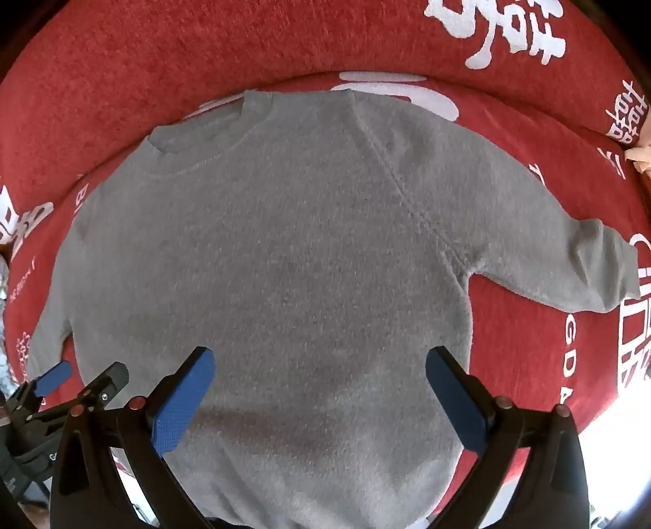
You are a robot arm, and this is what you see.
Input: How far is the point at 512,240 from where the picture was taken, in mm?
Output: Maybe 170 mm.
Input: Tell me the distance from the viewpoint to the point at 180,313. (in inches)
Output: Maybe 7.0 in.
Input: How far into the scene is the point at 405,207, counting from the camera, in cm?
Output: Somewhere near 17.1 cm.
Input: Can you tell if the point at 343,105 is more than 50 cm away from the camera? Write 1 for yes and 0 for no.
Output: 0
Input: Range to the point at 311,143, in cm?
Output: Roughly 19.0 cm from the viewpoint.
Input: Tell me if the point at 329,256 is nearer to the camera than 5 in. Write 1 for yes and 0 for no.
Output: 0
